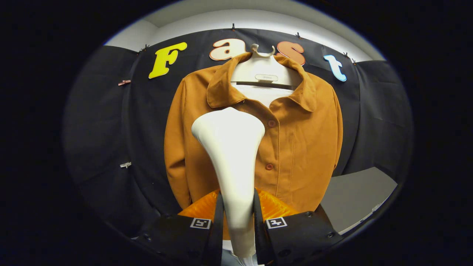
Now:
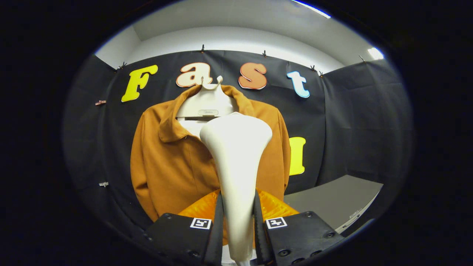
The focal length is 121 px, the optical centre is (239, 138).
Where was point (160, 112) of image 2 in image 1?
[207, 76]
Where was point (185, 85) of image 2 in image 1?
[220, 59]
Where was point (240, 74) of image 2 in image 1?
[277, 51]
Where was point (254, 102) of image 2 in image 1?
[309, 74]
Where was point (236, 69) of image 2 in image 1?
[273, 45]
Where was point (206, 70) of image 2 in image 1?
[240, 45]
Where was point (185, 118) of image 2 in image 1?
[237, 83]
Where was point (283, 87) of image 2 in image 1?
[321, 68]
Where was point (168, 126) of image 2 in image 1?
[221, 88]
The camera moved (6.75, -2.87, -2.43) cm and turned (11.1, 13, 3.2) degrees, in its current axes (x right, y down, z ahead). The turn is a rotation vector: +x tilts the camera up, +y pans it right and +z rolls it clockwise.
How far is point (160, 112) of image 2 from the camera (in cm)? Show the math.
Same point in image 1: (207, 76)
Lens distortion: too large to triangulate
Depth by eye ≈ 25.1 cm
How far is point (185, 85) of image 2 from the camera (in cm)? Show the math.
Same point in image 1: (220, 59)
Lens distortion: too large to triangulate
Depth by eye ≈ 63.9 cm
